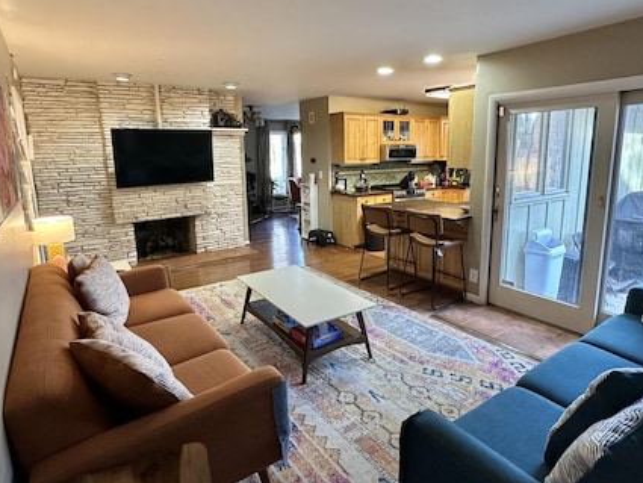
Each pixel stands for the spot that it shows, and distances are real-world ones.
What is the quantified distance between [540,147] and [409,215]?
1343 mm

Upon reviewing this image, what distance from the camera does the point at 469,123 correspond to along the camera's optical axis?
4402 millimetres

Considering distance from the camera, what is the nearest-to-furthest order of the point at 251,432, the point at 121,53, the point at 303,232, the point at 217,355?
the point at 251,432 < the point at 217,355 < the point at 121,53 < the point at 303,232

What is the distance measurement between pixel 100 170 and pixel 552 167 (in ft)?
16.9

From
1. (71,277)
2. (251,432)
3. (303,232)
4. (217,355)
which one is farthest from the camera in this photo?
(303,232)

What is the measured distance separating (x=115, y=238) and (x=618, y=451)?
556 centimetres

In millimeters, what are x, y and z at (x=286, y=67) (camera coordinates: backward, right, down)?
(-3929, -361, -1837)

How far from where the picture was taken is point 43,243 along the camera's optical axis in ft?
10.3

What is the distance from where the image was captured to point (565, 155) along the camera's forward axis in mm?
3199

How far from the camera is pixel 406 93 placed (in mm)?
5861

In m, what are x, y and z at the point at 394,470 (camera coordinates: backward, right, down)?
(-1.97, 0.36, 1.11)

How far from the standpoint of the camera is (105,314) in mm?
2353

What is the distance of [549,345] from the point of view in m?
3.04

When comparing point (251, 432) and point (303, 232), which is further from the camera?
point (303, 232)

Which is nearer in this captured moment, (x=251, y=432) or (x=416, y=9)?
(x=251, y=432)

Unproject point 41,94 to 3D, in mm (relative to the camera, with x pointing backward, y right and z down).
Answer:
(-4380, -3244, -1719)

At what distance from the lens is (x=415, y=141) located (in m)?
6.75

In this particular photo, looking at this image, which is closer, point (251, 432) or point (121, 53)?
point (251, 432)

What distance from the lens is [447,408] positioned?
7.76 feet

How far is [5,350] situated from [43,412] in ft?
1.14

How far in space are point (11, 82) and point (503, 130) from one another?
421cm

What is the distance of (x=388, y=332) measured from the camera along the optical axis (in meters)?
3.29

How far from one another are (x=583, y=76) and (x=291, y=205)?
739 centimetres
